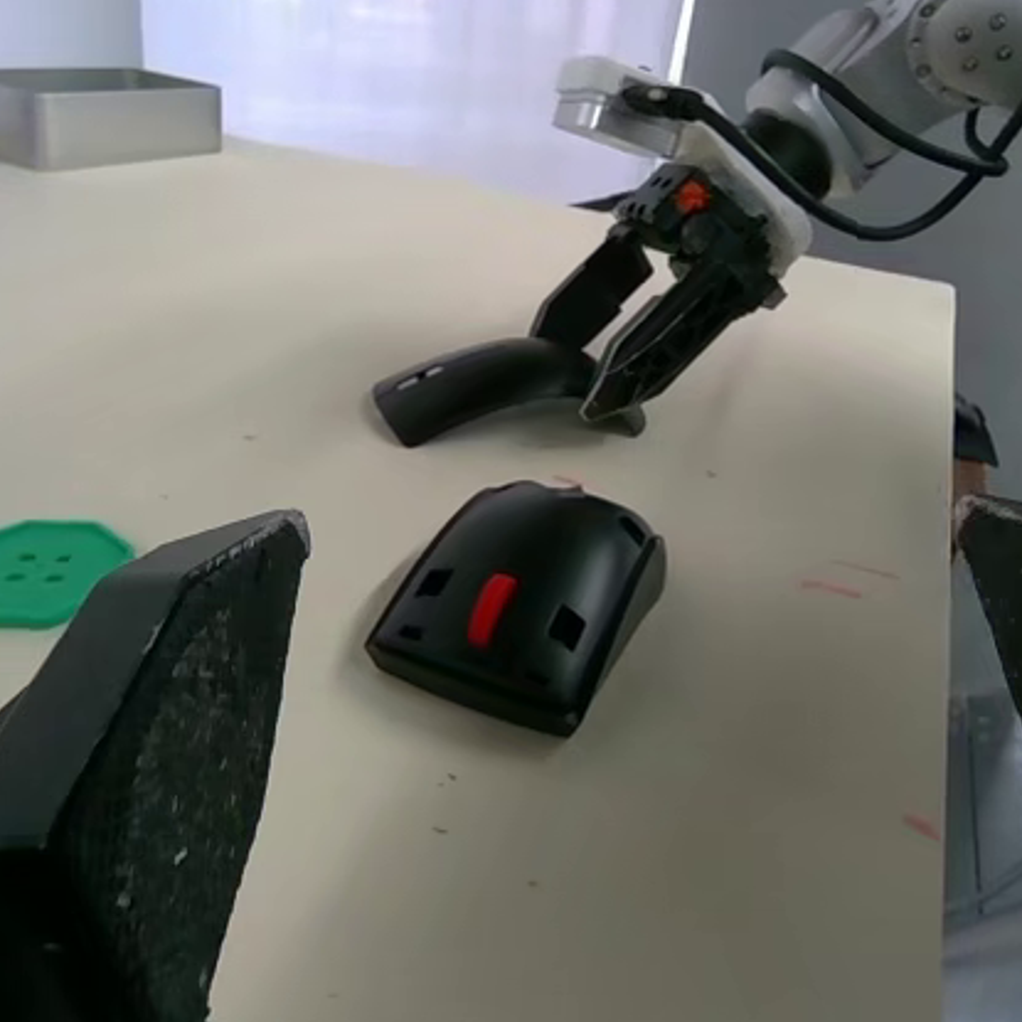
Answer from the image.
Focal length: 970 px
A robot computes the horizontal offset from the mouse to the green disc in image pixels, with x increasing rightward. Is that offset negative or positive? Answer: negative
Reading the objects left to right like words in a sentence, does the green disc come before or after the mouse? Answer: before
